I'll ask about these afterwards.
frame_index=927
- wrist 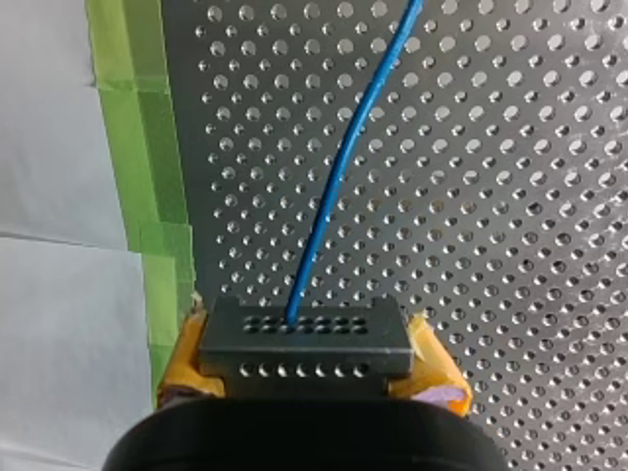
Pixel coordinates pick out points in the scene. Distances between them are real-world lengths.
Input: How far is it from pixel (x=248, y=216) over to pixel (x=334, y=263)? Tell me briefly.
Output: Just about 7.0 centimeters.
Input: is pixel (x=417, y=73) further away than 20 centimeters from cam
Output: yep
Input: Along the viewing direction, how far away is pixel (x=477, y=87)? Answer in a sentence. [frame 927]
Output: It's 35.8 centimeters away.
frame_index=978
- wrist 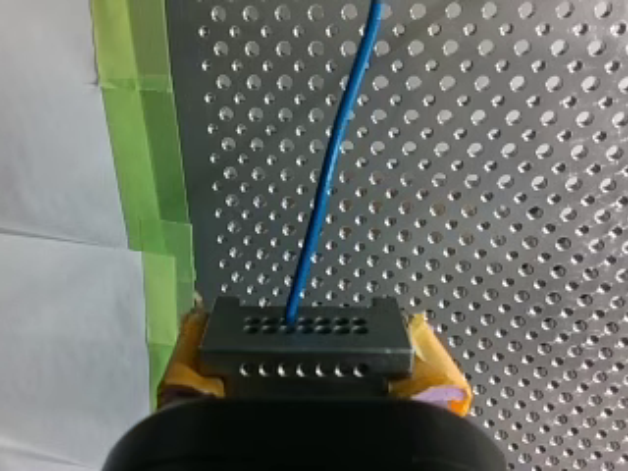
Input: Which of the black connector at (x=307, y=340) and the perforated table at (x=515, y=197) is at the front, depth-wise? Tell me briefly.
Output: The black connector, by the look of it.
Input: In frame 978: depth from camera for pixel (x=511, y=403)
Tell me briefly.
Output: Around 44.0 centimeters.
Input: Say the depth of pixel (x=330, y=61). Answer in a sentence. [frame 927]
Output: It's roughly 36.8 centimeters from the lens.
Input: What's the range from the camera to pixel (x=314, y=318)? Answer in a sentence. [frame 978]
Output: The camera is 12.2 centimeters from pixel (x=314, y=318).
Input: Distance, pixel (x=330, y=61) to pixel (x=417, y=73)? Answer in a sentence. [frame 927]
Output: I get 5.3 centimeters.
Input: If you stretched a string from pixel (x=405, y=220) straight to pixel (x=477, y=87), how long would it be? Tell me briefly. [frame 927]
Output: 9.5 centimeters or so.
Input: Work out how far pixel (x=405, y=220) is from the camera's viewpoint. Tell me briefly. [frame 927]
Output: Looks like 39.8 centimeters.
